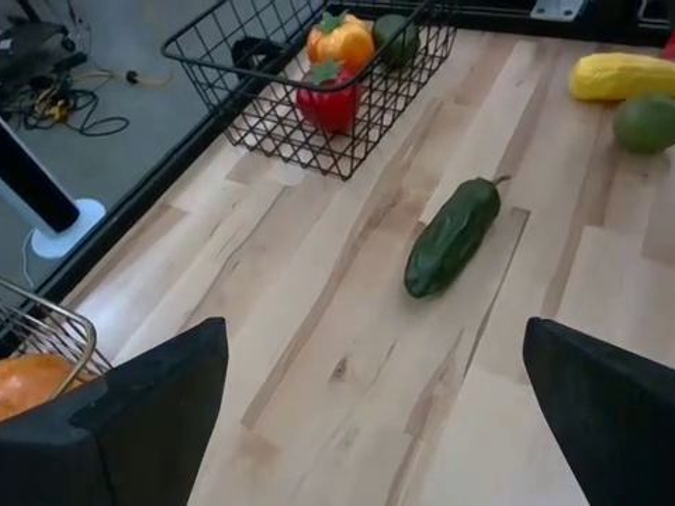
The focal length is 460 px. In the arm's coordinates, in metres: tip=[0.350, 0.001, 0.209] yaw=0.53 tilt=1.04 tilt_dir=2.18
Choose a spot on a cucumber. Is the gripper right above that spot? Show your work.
Cucumber: pixel (454, 235)
Spot straight below the gripper: below the picture
Error right in the picture ≈ 0.056 m
Error up in the picture ≈ 0.185 m
Picture right, in the arm's axes = (cos(yaw), sin(yaw)) = (cos(0.53), sin(0.53)) = (0.863, 0.506)
Picture up, in the arm's axes = (-sin(yaw), cos(yaw)) = (-0.506, 0.863)
Move = error right × picture right + error up × picture up = 0.056 × (0.863, 0.506) + 0.185 × (-0.506, 0.863) = (-0.045, 0.188) m
Target = tip + move = (0.350, 0.001) + (-0.045, 0.188) = (0.305, 0.189) m
Distance to move = √((-0.045)² + 0.188²) = 0.193 m
Lined up (within 0.02 m)? 0.193 ≥ 0.02, so no
